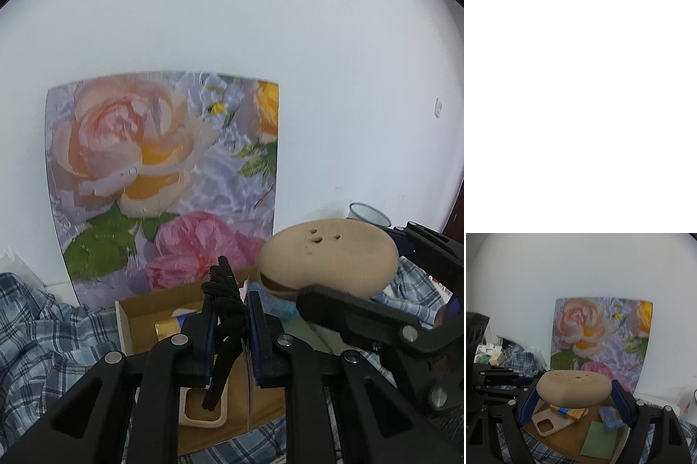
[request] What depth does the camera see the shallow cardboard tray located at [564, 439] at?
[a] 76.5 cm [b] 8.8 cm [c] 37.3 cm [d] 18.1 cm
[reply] [d]
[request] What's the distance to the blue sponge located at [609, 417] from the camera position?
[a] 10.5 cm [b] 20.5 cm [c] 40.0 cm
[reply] [b]
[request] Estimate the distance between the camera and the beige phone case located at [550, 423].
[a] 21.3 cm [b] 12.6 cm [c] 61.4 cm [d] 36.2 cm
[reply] [a]
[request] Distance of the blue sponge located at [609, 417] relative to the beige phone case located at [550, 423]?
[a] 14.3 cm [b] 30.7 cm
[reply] [a]
